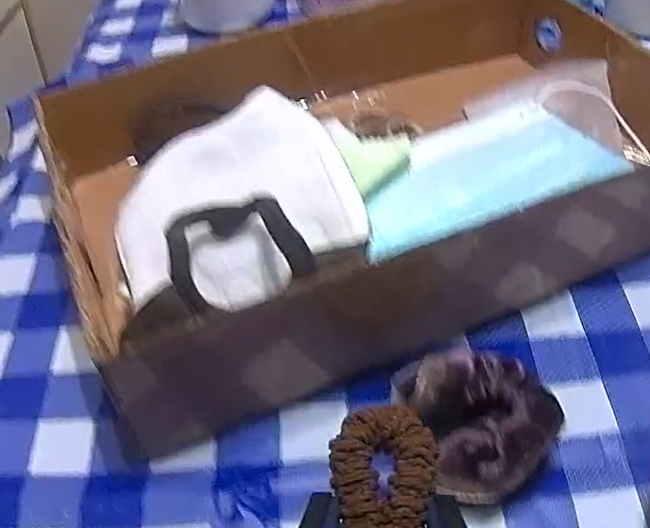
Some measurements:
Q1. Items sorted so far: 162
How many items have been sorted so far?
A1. So far, 162 items have been sorted.

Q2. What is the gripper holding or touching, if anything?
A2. A brown hair tie

Q3. I need the actual distance from the tabletop at <8, 439> to the black strap at <235, 212>, not the on-screen one. In cm, please. Tell me briefly.
A3. ~14.5 centimeters

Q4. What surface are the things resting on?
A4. A blue and white checked tablecloth

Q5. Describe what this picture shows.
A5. A shallow cardboard box holding a white face mask with a black strap, a light blue mask and a few other items sits on a checked cloth, with a brown hair tie and a dark purple scrunchie in front of it.

